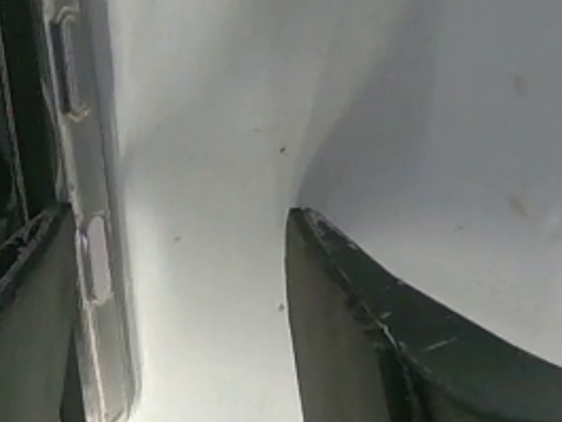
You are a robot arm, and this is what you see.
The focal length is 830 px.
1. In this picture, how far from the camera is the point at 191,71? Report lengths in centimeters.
About 15 cm
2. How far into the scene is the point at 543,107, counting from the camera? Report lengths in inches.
About 5 in
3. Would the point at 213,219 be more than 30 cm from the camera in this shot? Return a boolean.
False
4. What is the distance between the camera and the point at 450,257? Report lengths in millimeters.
About 145 mm
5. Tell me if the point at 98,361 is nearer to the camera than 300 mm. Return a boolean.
True
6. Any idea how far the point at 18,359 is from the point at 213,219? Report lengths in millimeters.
About 64 mm
